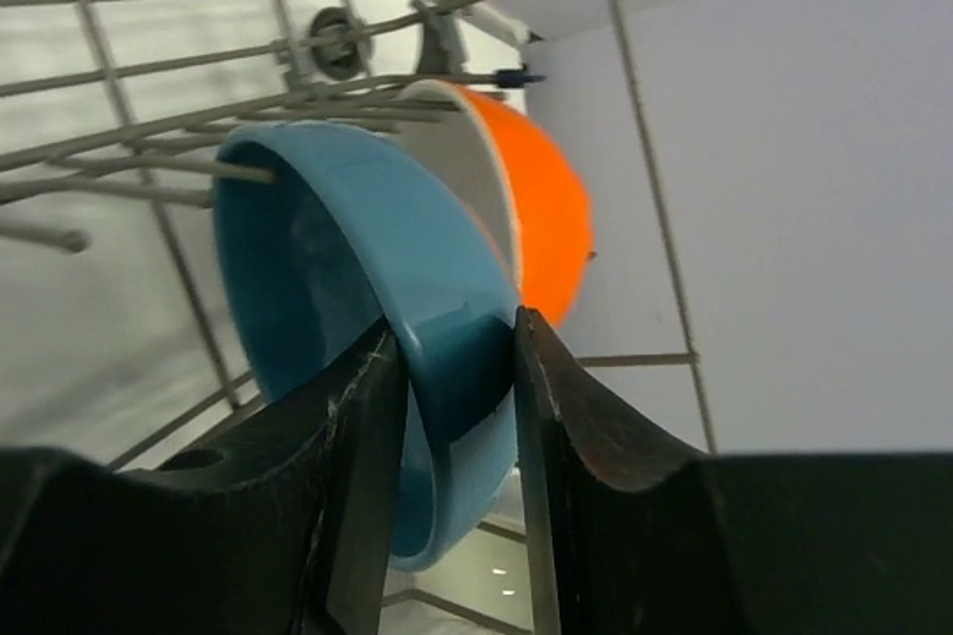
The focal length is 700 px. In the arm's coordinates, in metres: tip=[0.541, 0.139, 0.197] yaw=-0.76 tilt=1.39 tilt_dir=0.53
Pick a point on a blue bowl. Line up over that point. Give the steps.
Blue bowl: at (359, 237)
Going straight down, the gripper lands at: (83, 389)
Error right in the image ≈ -0.032 m, after correcting for the viewing angle (in raw pixels, the point is right of the landing spot)
Error up in the image ≈ 0.010 m
Image right, in the arm's axes = (cos(yaw), sin(yaw)) = (cos(-0.76), sin(-0.76)) = (0.725, -0.689)
Image up, in the arm's axes = (-sin(yaw), cos(yaw)) = (0.689, 0.725)
Move = error right * image right + error up * image up = -0.032 * (0.725, -0.689) + 0.010 * (0.689, 0.725) = (-0.016, 0.029) m
Goal = tip + move = (0.541, 0.139) + (-0.016, 0.029) = (0.525, 0.168) m
Distance to move = sqrt((-0.016)^2 + 0.029^2) = 0.033 m
Already lined up (within 0.02 m)? 0.033 >= 0.02, so no
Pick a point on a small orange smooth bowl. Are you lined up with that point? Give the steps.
Small orange smooth bowl: at (503, 166)
Going straight down, the gripper lands at: (83, 389)
Error right in the image ≈ 0.055 m
Error up in the image ≈ 0.066 m
Image right, in the arm's axes = (cos(yaw), sin(yaw)) = (cos(-0.76), sin(-0.76)) = (0.725, -0.689)
Image up, in the arm's axes = (-sin(yaw), cos(yaw)) = (0.689, 0.725)
Move = error right * image right + error up * image up = 0.055 * (0.725, -0.689) + 0.066 * (0.689, 0.725) = (0.085, 0.010) m
Goal = tip + move = (0.541, 0.139) + (0.085, 0.010) = (0.626, 0.149) m
Distance to move = sqrt(0.085^2 + 0.010^2) = 0.086 m
Lined up (within 0.02 m)? 0.086 >= 0.02, so no
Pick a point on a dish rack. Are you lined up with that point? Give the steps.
Dish rack: at (71, 164)
Going straight down, the gripper lands at: (83, 389)
Error right in the image ≈ -0.023 m
Error up in the image ≈ 0.072 m
Image right, in the arm's axes = (cos(yaw), sin(yaw)) = (cos(-0.76), sin(-0.76)) = (0.725, -0.689)
Image up, in the arm's axes = (-sin(yaw), cos(yaw)) = (0.689, 0.725)
Move = error right * image right + error up * image up = -0.023 * (0.725, -0.689) + 0.072 * (0.689, 0.725) = (0.033, 0.068) m
Goal = tip + move = (0.541, 0.139) + (0.033, 0.068) = (0.574, 0.207) m
Distance to move = sqrt(0.033^2 + 0.068^2) = 0.076 m
Lined up (within 0.02 m)? 0.076 >= 0.02, so no
